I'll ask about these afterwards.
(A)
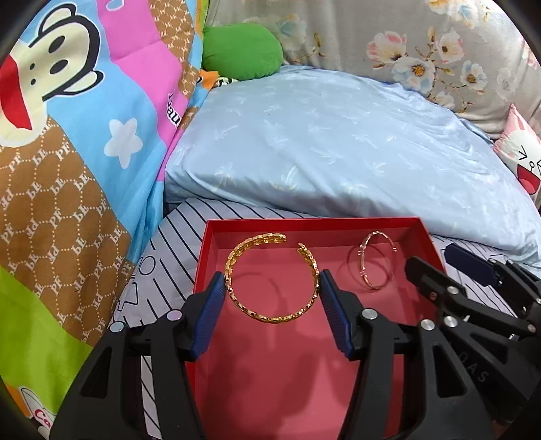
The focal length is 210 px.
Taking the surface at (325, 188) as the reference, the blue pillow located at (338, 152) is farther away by 52 mm.
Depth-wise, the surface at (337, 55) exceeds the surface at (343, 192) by 405 mm.
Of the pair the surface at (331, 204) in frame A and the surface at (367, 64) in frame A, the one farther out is the surface at (367, 64) in frame A.
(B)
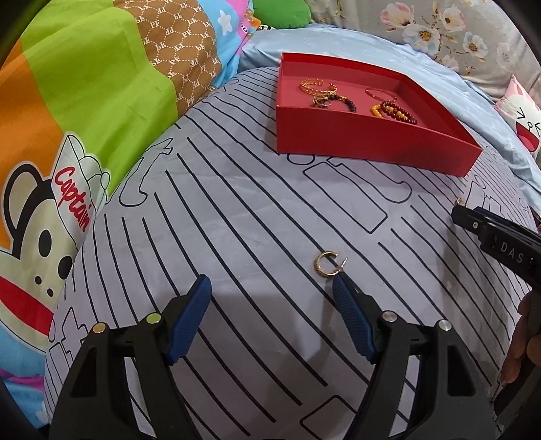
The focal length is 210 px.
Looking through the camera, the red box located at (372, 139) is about 158 mm away.
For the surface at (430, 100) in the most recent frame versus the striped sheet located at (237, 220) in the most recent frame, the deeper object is the surface at (430, 100) in the most recent frame.
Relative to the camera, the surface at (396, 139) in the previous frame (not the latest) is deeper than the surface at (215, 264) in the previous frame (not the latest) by 143 mm.
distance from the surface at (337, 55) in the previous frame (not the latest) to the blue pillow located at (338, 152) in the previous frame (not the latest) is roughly 722 mm
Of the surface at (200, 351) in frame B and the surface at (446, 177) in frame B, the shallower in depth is the surface at (200, 351) in frame B.
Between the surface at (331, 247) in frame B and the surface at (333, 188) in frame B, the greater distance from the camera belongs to the surface at (333, 188) in frame B.
